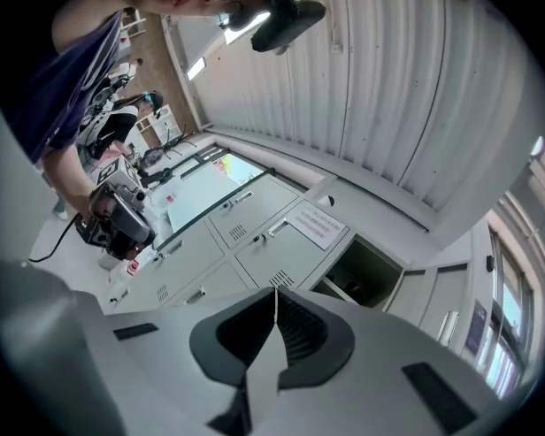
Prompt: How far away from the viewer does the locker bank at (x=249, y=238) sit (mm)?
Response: 566mm

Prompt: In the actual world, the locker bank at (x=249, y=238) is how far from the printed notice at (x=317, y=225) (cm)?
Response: 29.4cm

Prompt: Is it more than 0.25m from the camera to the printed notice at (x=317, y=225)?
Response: yes

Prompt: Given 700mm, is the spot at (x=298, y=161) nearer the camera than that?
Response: no

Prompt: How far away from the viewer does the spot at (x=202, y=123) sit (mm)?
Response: 3779mm

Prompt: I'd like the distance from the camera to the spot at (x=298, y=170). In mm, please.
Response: 1737mm

